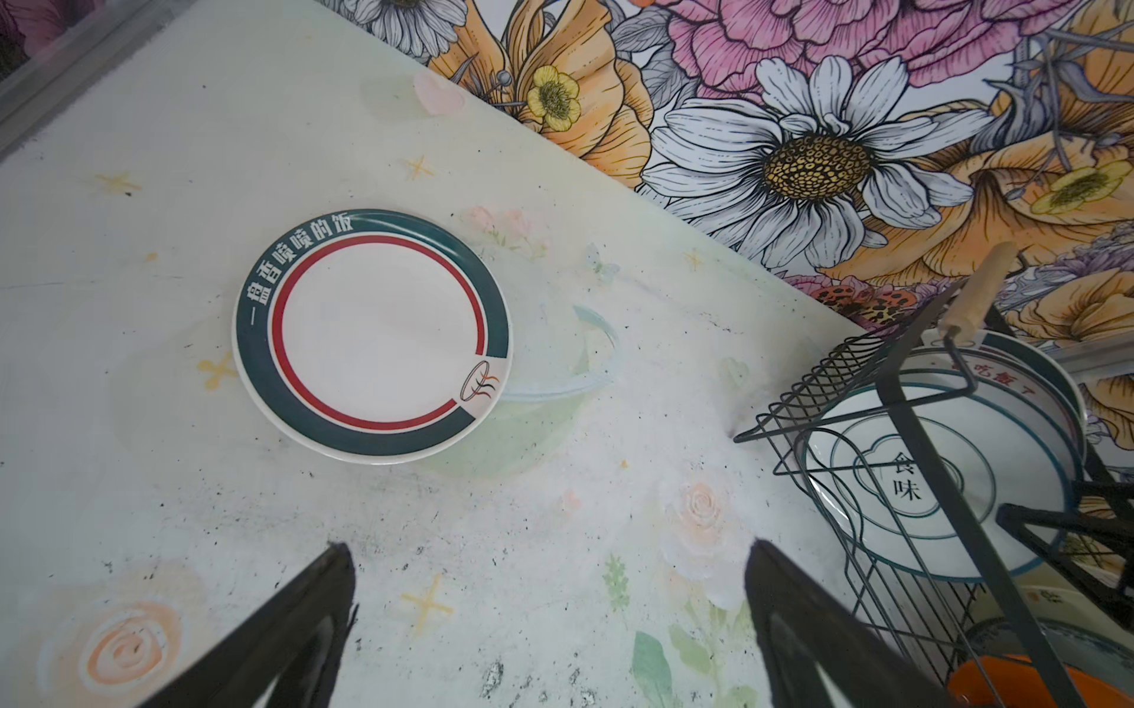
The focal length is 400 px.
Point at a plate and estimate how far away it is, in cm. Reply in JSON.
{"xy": [372, 330], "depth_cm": 29.0}
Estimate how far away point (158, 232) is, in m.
0.256
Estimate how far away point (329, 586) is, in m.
0.081
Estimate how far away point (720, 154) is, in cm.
43.7
